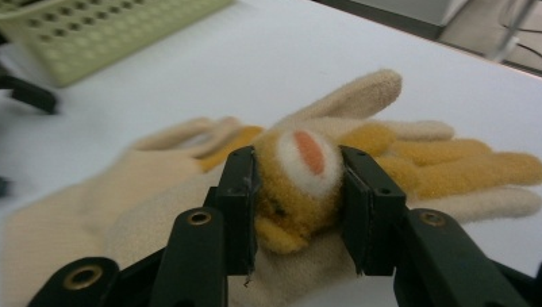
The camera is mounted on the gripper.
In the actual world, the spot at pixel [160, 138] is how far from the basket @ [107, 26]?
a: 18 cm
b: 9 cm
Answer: a: 18 cm
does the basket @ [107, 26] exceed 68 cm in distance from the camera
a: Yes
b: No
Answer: b: No
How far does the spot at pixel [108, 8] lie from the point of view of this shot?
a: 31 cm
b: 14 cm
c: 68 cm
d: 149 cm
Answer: a: 31 cm
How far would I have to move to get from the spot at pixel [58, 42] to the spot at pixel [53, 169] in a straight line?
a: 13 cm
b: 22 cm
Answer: a: 13 cm
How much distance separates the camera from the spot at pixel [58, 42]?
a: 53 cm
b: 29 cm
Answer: b: 29 cm
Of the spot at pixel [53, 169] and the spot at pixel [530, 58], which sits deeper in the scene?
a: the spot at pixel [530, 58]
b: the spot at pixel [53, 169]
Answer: a: the spot at pixel [530, 58]
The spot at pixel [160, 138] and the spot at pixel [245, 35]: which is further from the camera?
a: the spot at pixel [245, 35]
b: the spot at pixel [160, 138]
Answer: a: the spot at pixel [245, 35]
